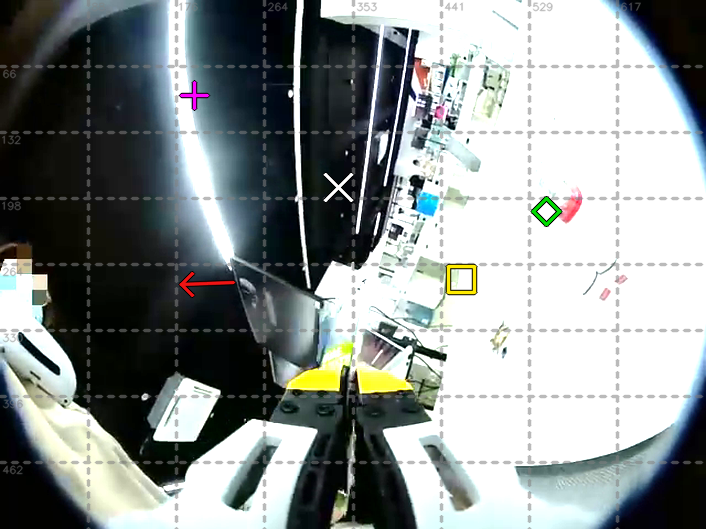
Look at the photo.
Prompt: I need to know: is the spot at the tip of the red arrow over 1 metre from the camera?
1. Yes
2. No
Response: 1. Yes

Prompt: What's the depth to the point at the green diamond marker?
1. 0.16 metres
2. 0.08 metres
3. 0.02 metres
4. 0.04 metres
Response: 1. 0.16 metres

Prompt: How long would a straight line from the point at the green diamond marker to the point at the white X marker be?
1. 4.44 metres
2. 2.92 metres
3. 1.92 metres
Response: 1. 4.44 metres

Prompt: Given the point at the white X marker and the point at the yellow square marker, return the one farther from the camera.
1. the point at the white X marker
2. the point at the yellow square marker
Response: 1. the point at the white X marker

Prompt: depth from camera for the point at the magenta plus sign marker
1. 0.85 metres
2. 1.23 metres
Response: 2. 1.23 metres

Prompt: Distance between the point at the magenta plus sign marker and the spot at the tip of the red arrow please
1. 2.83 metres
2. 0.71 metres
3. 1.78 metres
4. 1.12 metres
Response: 3. 1.78 metres

